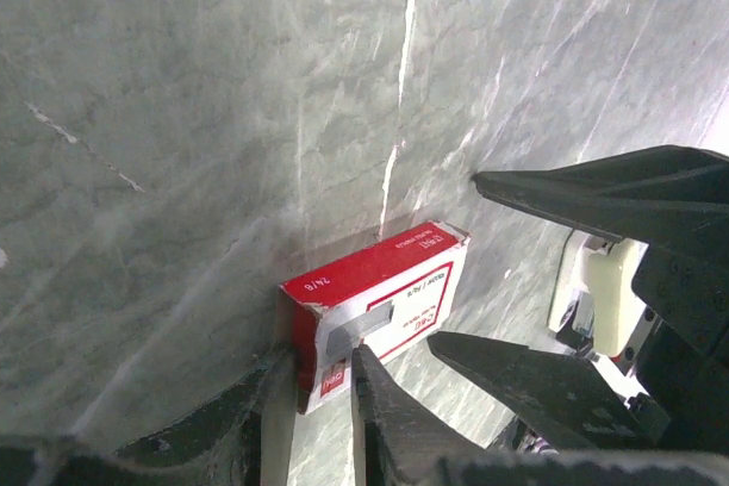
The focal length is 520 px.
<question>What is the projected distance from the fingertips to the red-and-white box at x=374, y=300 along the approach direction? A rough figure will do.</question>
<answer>roughly 1 cm</answer>
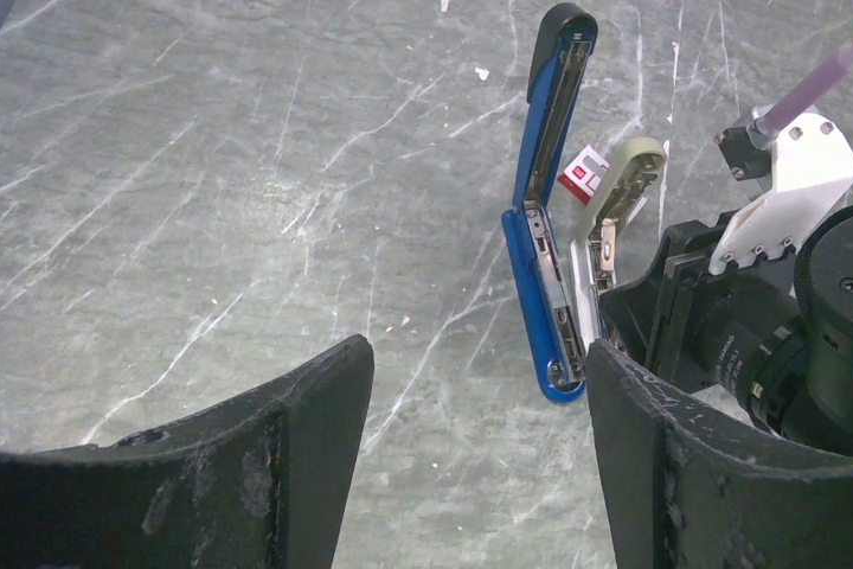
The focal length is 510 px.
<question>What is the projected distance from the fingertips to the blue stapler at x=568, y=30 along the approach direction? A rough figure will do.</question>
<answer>roughly 21 cm</answer>
